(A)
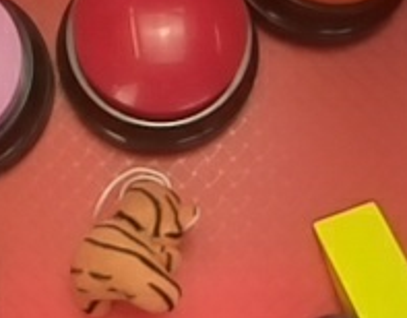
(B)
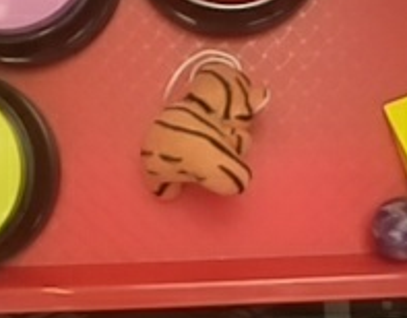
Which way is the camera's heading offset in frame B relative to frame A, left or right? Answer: left
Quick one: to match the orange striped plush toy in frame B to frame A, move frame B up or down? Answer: down
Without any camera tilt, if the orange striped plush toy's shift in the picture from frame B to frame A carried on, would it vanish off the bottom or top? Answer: bottom
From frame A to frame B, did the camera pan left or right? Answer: left
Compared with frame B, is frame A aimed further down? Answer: no
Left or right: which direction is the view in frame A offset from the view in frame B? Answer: right
